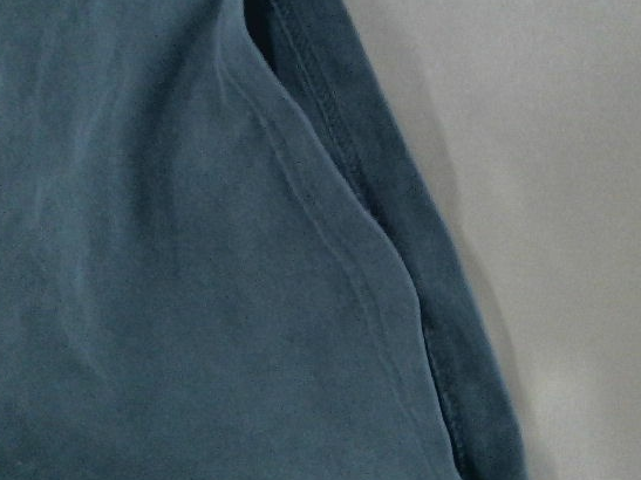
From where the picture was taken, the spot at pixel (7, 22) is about 22.2 cm away.
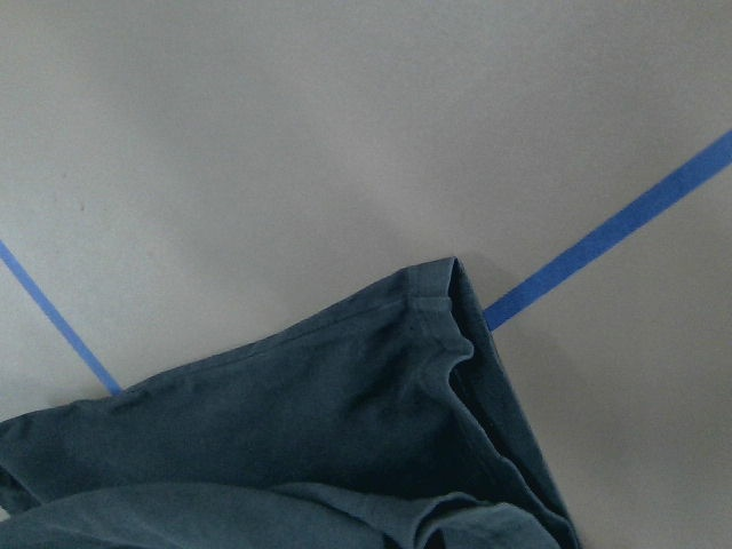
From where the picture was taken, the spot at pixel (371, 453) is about 26.3 cm away.
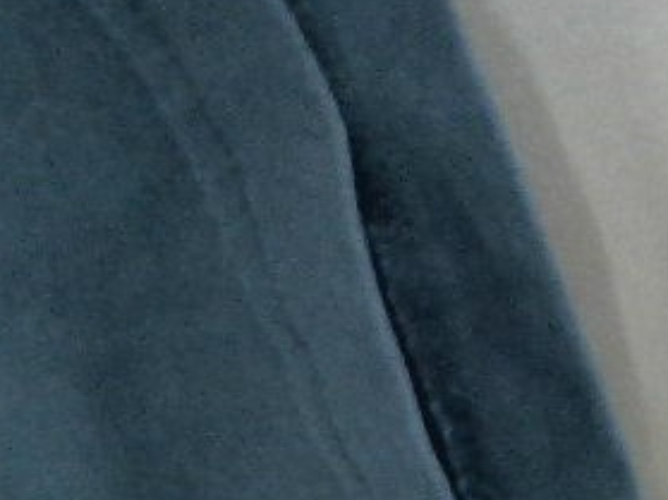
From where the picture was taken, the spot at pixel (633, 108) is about 12.2 cm away.
